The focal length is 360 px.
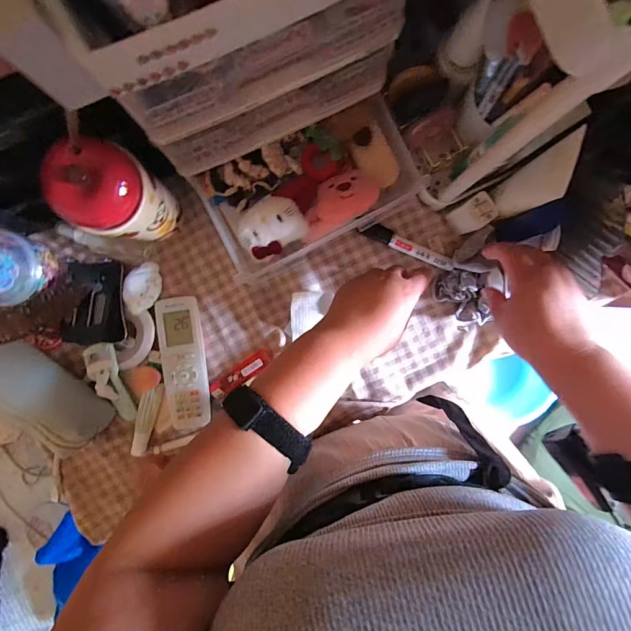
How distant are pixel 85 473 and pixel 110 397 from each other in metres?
0.124

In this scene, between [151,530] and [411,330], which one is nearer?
[151,530]

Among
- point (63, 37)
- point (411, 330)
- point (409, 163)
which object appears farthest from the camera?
point (411, 330)

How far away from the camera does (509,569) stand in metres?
0.161

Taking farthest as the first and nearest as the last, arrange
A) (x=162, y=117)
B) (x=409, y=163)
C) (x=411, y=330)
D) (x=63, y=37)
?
(x=411, y=330), (x=409, y=163), (x=162, y=117), (x=63, y=37)

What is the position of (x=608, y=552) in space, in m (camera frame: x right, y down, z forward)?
(0.135, 0.109, 0.167)

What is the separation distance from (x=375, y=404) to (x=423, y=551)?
28.5 centimetres

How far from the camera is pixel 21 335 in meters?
0.418

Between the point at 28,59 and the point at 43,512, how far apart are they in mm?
950

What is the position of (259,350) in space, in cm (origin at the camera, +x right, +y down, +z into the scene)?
(-7.1, 4.5, 46.1)

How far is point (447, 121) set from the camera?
1.326 ft

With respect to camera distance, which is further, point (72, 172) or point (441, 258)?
point (441, 258)

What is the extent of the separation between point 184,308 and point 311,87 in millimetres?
285

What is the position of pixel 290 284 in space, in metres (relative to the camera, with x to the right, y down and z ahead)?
(-0.031, -0.038, 0.452)

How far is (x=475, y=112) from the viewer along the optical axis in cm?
36.1

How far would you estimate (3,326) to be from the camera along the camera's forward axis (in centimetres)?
40.0

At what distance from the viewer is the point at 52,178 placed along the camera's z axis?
29.8cm

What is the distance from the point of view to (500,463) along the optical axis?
29.4 centimetres

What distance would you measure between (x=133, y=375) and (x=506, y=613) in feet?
1.439

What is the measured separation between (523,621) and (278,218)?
0.359 m

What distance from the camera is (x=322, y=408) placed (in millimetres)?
297

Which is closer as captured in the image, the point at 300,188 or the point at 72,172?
the point at 72,172

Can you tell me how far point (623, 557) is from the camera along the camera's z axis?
0.165 m
